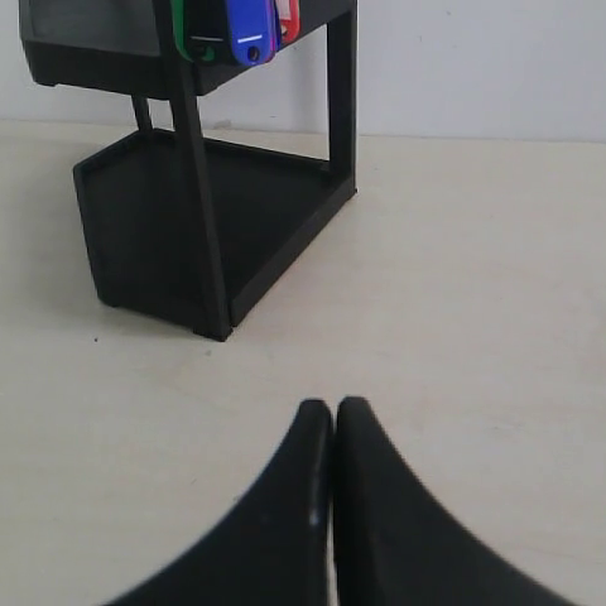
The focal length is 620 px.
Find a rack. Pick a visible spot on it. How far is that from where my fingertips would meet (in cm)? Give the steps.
Where the fingertips would meet: pixel (336, 442), depth ~ 12.0 cm
Rack: pixel (196, 221), depth ~ 35.7 cm
Ahead = object depth - fingertip depth = 35.7 - 12.0 = 23.7 cm
Right of the fingertips ~ -8.1 cm
Down from the fingertips ~ -6.4 cm
Total distance = sqrt(ahead**2 + right**2 + down**2) = sqrt(23.7**2 + (-8.1)**2 + (-6.4)**2) = 25.9 cm
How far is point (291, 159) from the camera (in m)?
0.577
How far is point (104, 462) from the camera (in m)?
0.328
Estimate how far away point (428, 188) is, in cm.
57.0
